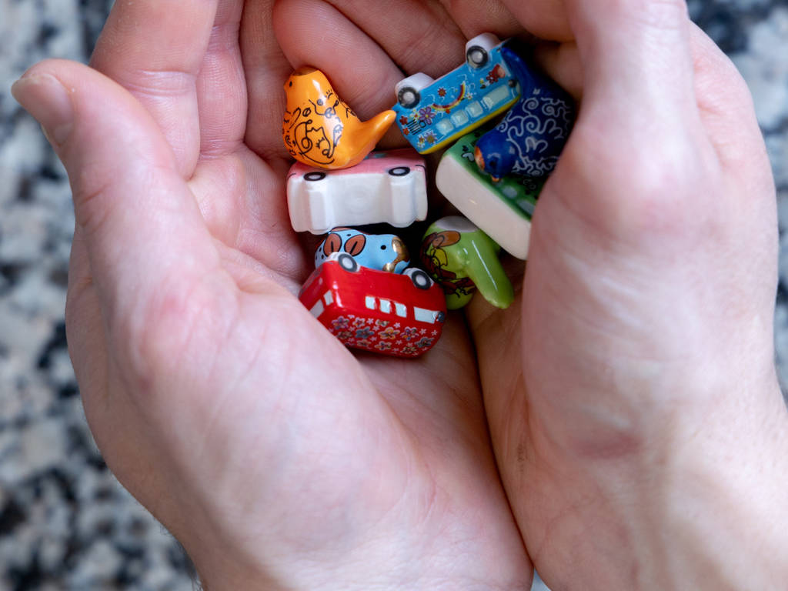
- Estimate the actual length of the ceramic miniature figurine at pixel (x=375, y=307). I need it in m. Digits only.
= 0.03
